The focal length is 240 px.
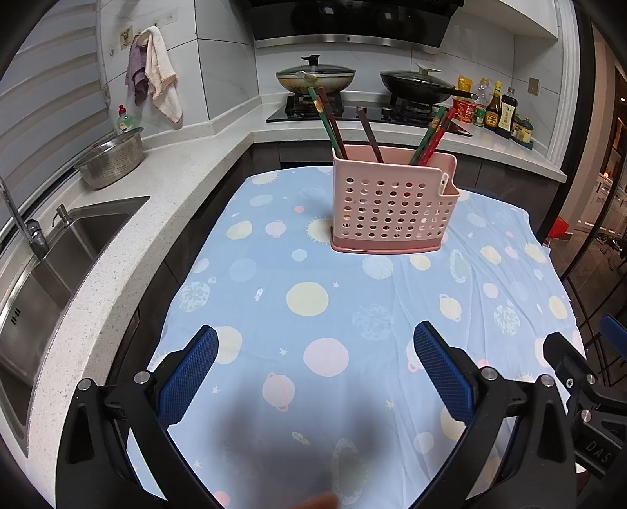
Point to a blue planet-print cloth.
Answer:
[314,313]

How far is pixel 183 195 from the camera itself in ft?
1.297

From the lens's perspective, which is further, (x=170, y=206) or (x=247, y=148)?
(x=247, y=148)

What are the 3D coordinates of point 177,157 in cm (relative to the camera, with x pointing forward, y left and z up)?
(56.4, 38.6, 27.3)

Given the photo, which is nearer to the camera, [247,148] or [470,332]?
[470,332]

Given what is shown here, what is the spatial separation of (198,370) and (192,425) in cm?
19.1

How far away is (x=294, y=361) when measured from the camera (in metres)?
0.244

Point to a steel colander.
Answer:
[112,159]

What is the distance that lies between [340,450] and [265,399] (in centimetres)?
9.3

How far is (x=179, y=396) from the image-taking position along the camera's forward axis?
0.205ft

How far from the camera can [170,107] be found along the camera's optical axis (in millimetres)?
582

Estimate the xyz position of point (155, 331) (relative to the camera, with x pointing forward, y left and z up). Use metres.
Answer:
(0.299, 0.243, -0.118)

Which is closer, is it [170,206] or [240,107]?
[170,206]

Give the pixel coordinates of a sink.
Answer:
(47, 270)

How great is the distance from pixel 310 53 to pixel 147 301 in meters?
1.237

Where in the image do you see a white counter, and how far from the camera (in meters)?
(121, 238), 0.315 meters

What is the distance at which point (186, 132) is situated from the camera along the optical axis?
0.659 metres

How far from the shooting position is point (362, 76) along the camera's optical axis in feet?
3.122

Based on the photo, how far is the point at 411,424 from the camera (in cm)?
18.4

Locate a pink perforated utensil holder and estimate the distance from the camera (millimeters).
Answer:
(392, 208), 302 millimeters

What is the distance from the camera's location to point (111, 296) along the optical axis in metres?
0.229

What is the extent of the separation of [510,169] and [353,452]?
982mm
